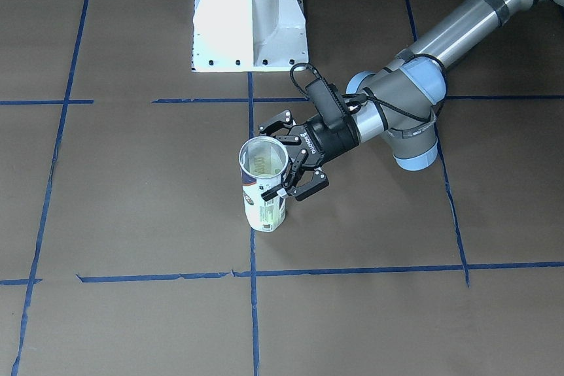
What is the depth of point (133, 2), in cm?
109.9
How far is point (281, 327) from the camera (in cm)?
80.0
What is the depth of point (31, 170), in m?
0.904
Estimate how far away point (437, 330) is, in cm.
80.8
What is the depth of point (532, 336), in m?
0.812
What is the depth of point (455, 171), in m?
0.945
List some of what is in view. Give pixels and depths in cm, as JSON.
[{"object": "yellow Wilson tennis ball", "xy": [260, 163], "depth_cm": 76.5}, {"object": "clear tennis ball can", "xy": [264, 160], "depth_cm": 76.2}]
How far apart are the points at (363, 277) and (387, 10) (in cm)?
70.0
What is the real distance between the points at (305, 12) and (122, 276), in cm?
75.3
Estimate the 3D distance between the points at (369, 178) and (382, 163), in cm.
4.8
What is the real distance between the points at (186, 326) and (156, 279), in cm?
10.4
